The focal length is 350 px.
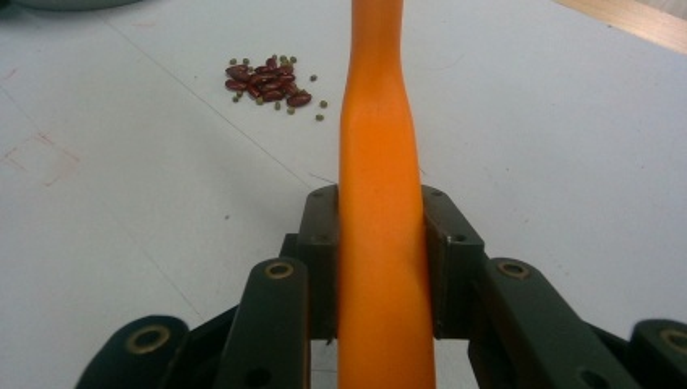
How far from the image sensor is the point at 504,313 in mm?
60

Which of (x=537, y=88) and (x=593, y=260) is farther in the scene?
(x=537, y=88)

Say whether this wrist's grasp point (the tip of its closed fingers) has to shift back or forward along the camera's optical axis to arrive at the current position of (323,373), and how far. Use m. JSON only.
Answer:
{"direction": "forward", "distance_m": 0.056}

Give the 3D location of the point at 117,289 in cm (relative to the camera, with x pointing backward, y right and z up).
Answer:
(-18.4, -11.9, -5.0)

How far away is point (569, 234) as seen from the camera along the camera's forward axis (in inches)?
8.17

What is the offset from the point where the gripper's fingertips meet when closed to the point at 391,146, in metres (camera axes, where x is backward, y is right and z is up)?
(0.011, 0.005, 0.020)

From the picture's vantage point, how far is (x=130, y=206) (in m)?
0.209

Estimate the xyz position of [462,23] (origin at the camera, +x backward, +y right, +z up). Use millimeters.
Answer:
(-306, 105, 149)

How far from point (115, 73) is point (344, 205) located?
26.1cm

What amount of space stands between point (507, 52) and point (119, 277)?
0.318 meters

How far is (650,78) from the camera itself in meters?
0.275

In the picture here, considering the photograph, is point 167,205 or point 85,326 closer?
point 85,326

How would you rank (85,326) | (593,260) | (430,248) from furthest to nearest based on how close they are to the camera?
(593,260) > (85,326) > (430,248)

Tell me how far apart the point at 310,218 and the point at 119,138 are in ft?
0.681

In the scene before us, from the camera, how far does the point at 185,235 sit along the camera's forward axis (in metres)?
0.201

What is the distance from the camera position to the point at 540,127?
9.77 inches

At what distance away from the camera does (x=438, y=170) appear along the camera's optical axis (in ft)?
0.746

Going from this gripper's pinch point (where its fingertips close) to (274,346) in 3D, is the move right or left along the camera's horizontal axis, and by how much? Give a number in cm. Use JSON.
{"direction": "left", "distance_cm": 1.9}

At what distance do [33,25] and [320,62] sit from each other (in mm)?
242

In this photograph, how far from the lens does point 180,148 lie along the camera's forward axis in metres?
0.231

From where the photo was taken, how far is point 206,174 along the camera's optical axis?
0.222 metres

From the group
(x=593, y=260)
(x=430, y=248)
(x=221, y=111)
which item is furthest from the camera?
(x=221, y=111)

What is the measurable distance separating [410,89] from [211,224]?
17.0cm

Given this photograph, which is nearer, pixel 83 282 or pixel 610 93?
pixel 83 282

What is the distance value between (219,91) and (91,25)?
14.2 cm

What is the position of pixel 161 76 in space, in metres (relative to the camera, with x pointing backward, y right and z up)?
(-0.264, -0.137, 0.088)

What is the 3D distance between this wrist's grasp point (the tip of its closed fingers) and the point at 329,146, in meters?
0.129
